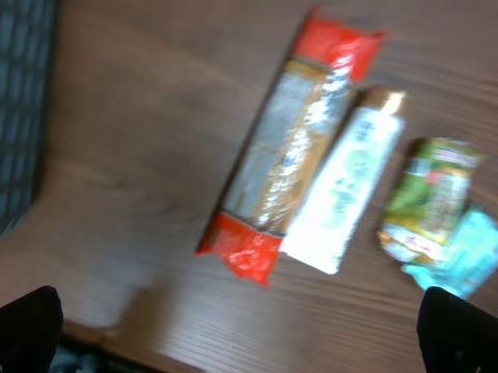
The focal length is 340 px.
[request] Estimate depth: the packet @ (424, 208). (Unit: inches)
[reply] 14.5
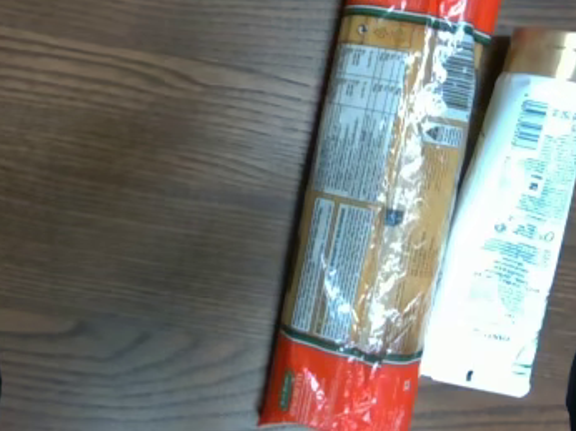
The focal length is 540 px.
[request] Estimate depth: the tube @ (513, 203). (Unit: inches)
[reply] 11.6
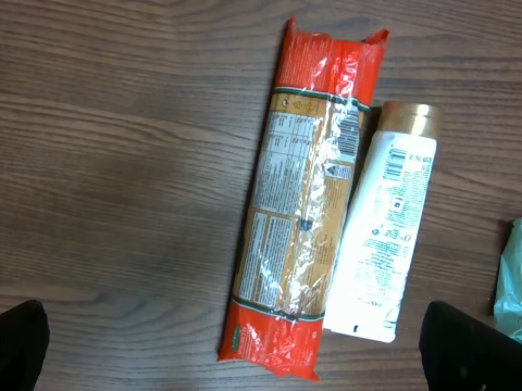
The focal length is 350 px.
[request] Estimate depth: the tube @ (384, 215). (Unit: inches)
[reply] 11.7
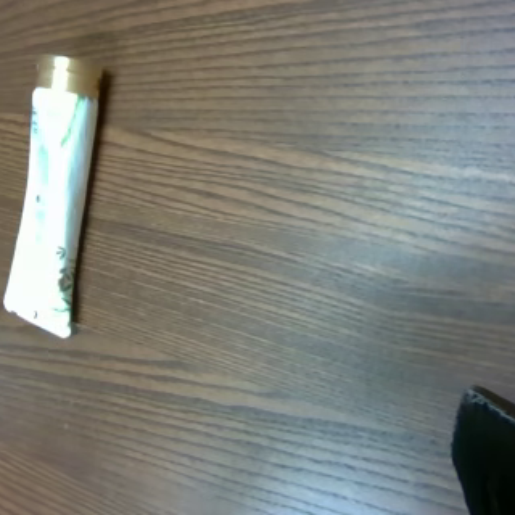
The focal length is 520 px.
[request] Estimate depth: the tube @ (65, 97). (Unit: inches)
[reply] 15.1
